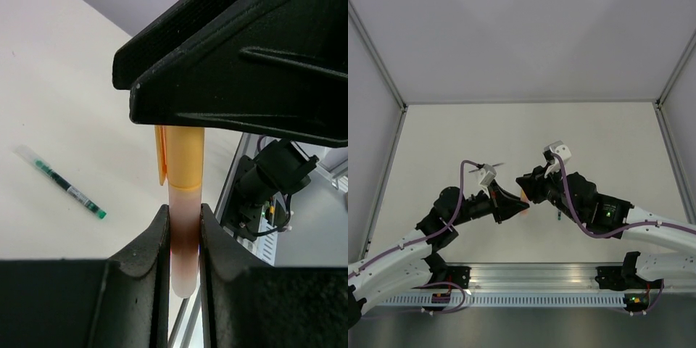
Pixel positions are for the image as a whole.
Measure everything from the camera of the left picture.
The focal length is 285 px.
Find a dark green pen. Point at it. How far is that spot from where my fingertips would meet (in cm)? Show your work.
Where the fingertips would meet: at (184, 211), depth ≈ 14.9 cm
Dark green pen: at (64, 183), depth ≈ 36.6 cm
Forward = object depth - fingertip depth = 36.6 - 14.9 = 21.7 cm
Right of the fingertips ≈ -15.8 cm
Down from the fingertips ≈ -0.9 cm
Distance = sqrt(forward^2 + right^2 + down^2) = sqrt(21.7^2 + (-15.8)^2 + (-0.9)^2) = 26.9 cm
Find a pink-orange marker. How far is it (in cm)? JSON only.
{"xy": [184, 243], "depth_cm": 12.9}
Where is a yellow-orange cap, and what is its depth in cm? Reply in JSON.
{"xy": [183, 156], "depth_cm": 10.0}
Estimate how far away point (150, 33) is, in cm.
9.5
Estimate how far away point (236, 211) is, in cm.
49.6
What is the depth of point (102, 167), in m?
0.419
